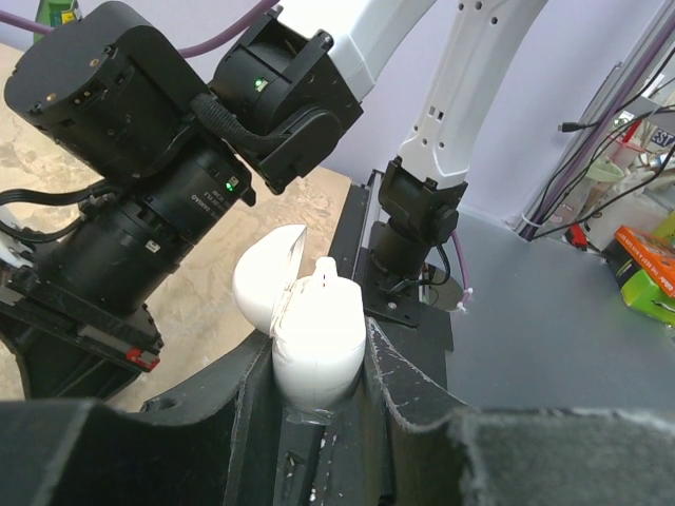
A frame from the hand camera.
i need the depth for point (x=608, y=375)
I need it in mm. 507 mm.
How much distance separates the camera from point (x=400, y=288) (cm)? 47 cm.
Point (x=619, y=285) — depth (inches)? 29 in.
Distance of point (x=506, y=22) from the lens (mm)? 323 mm.
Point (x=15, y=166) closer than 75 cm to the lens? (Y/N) Y.
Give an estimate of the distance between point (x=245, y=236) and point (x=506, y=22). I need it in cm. 34 cm.
